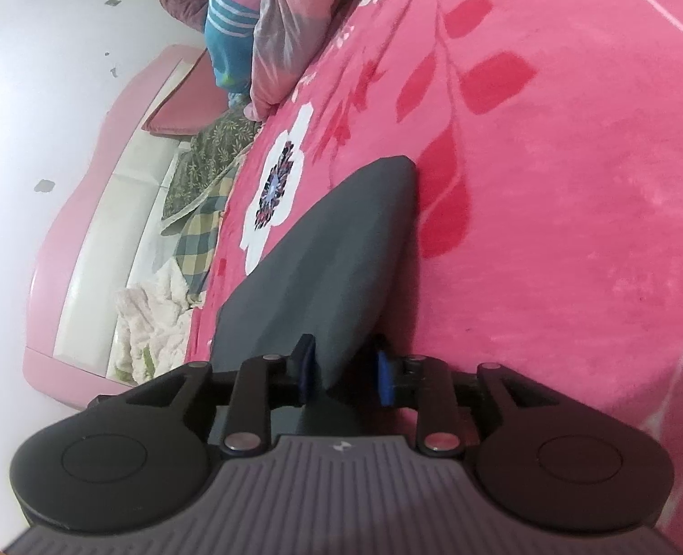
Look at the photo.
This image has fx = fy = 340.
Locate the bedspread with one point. (562, 256)
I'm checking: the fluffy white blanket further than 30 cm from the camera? yep
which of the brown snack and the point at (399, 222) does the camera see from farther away I can't find the brown snack in this picture.
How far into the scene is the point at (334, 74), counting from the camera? about 38.9 cm
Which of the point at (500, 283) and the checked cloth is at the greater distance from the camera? the checked cloth
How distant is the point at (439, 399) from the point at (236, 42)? about 77.2 cm
